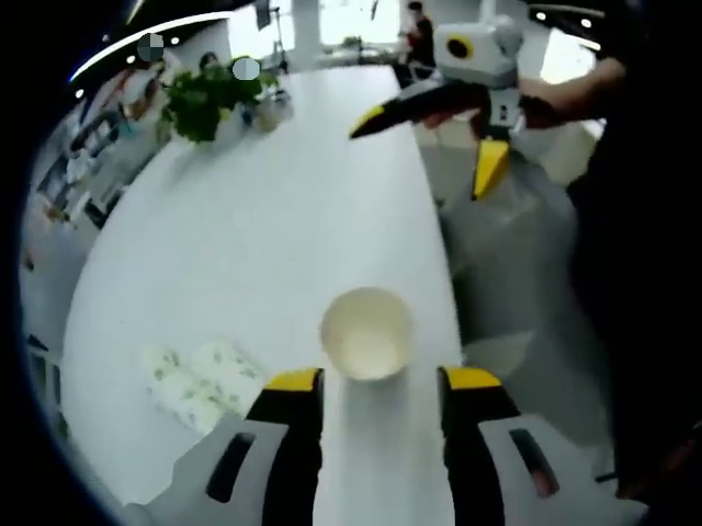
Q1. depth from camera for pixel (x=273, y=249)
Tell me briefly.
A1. 327 mm from the camera.

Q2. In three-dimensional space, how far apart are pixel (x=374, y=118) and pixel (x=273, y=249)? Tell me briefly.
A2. I'd say 230 mm.

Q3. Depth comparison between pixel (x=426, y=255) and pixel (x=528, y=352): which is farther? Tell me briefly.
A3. Pixel (x=426, y=255), by depth.

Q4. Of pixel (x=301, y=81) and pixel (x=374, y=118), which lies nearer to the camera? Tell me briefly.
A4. Pixel (x=374, y=118) is nearer.

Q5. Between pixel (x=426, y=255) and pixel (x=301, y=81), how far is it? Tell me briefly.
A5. The distance is about 1385 mm.

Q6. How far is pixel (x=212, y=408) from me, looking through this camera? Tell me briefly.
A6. About 165 mm.

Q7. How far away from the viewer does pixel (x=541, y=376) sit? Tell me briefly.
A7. Looks like 159 mm.

